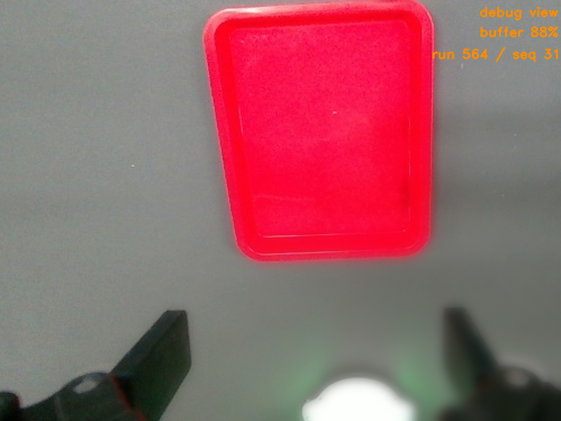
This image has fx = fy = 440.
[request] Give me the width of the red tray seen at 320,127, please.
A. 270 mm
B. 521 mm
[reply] A
